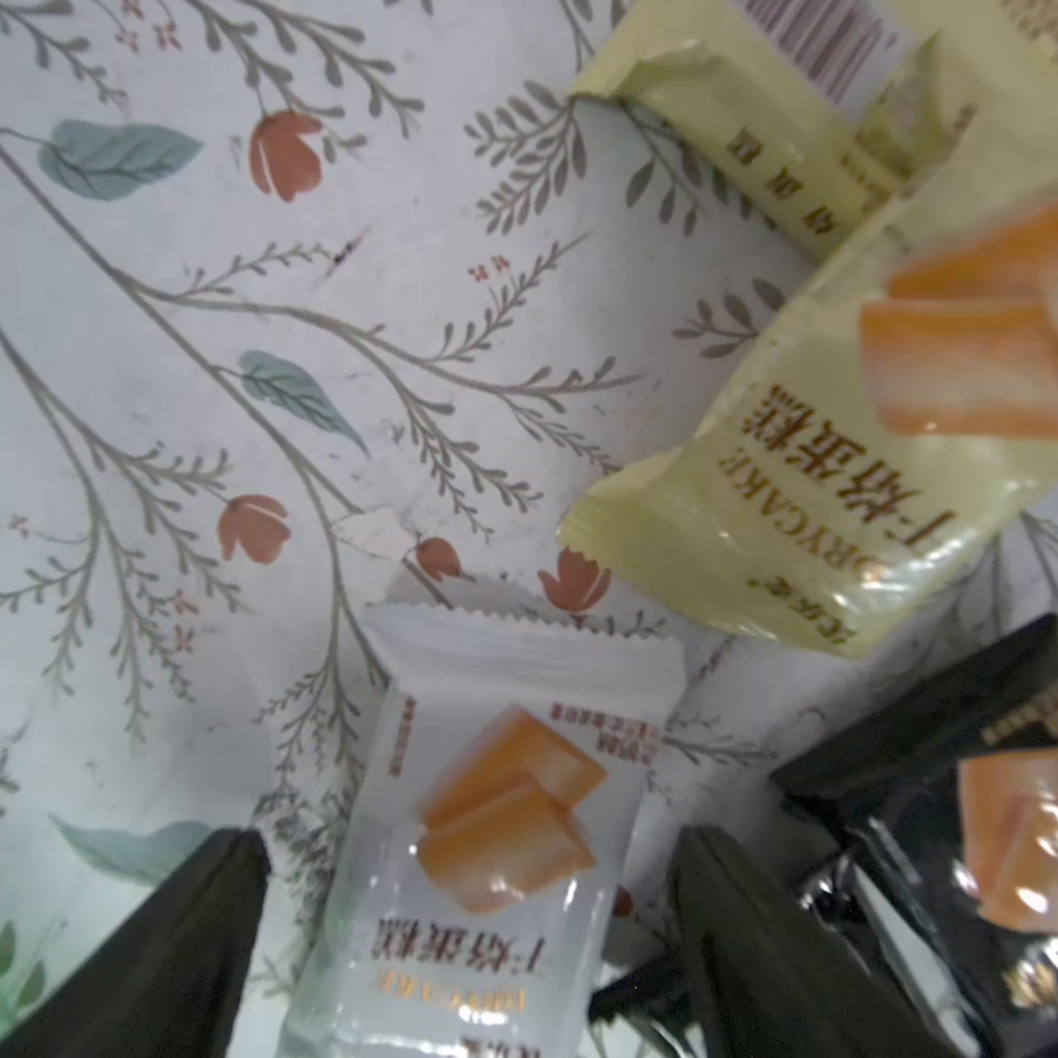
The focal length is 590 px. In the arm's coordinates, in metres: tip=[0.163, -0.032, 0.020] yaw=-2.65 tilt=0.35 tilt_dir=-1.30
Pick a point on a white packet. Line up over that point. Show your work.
White packet: at (432, 975)
Where the gripper would land: (482, 858)
Offset right in the picture ≈ -0.008 m
Offset up in the picture ≈ -0.016 m
Picture right, in the arm's axes = (cos(yaw), sin(yaw)) = (cos(-2.65), sin(-2.65)) = (-0.882, -0.472)
Picture up, in the arm's axes = (-sin(yaw), cos(yaw)) = (0.472, -0.882)
Move = offset right × picture right + offset up × picture up = -0.008 × (-0.882, -0.472) + (-0.016) × (0.472, -0.882) = (0.000, 0.018) m
New position = tip + move = (0.163, -0.032) + (0.000, 0.018) = (0.163, -0.014) m
Length of the move = √(0.000² + 0.018²) = 0.018 m
Lined up already (within 0.02 m)? 0.018 < 0.02, so yes
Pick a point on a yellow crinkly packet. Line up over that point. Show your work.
Yellow crinkly packet: at (1014, 306)
Where the gripper would land: (482, 858)
Offset right in the picture ≈ 0.064 m
Offset up in the picture ≈ 0.078 m
Picture right, in the arm's axes = (cos(yaw), sin(yaw)) = (cos(-2.65), sin(-2.65)) = (-0.882, -0.472)
Picture up, in the arm's axes = (-sin(yaw), cos(yaw)) = (0.472, -0.882)
Move = offset right × picture right + offset up × picture up = 0.064 × (-0.882, -0.472) + 0.078 × (0.472, -0.882) = (-0.020, -0.099) m
New position = tip + move = (0.163, -0.032) + (-0.020, -0.099) = (0.143, -0.131) m
Length of the move = √((-0.020)² + (-0.099)²) = 0.101 m
Lined up already (within 0.02 m)? 0.101 ≥ 0.02, so no
